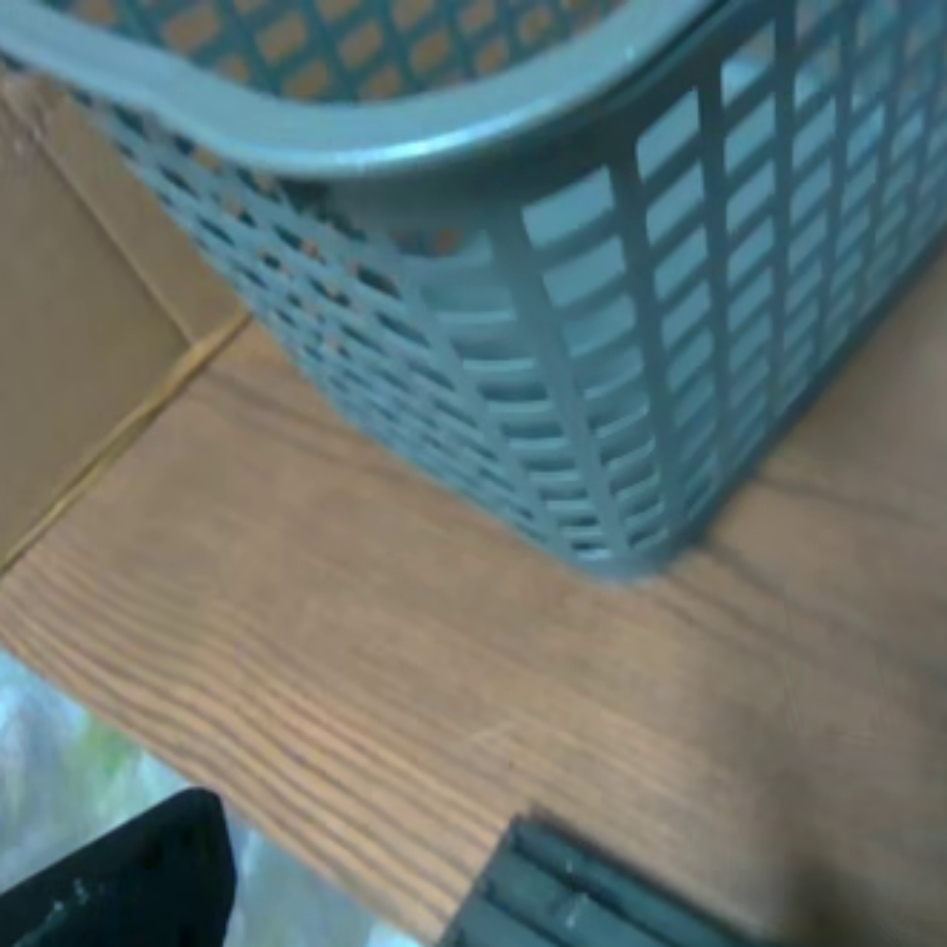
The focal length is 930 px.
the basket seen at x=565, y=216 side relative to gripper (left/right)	Left
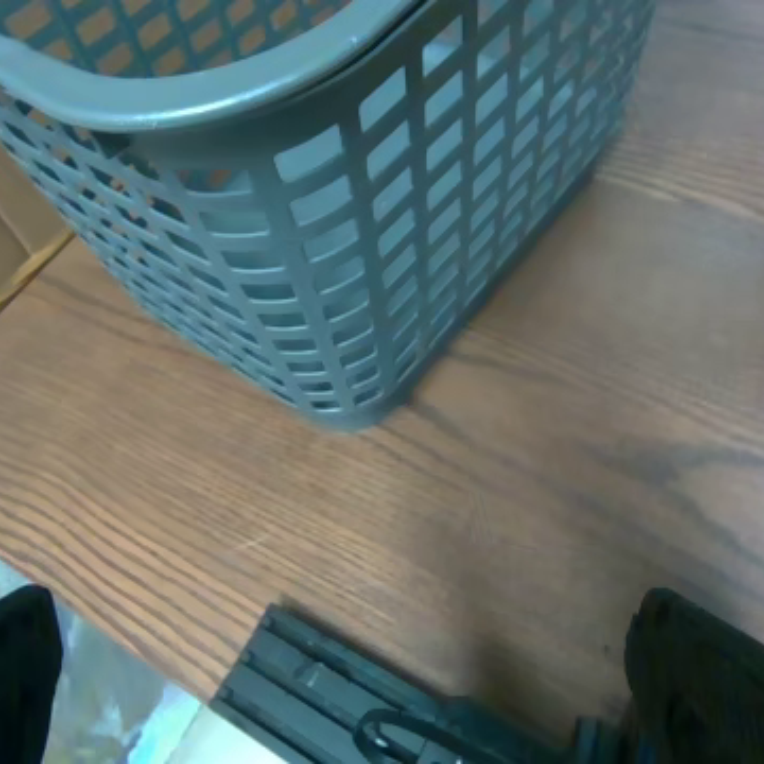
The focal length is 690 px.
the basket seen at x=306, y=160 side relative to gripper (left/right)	Left
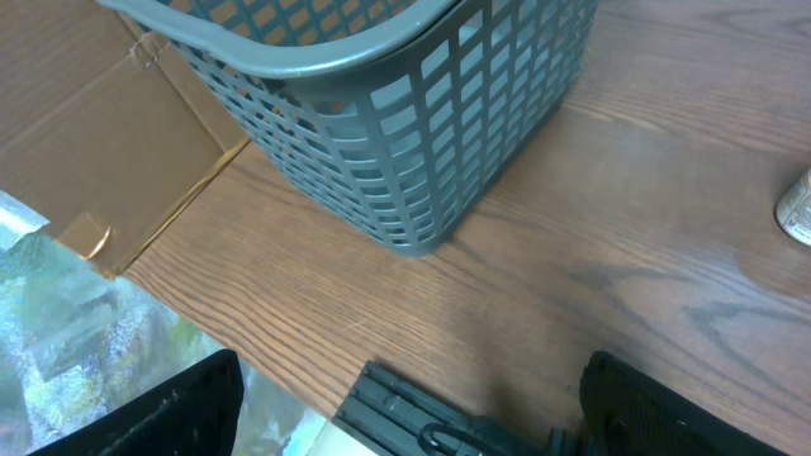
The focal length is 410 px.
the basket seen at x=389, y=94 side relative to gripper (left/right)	Left
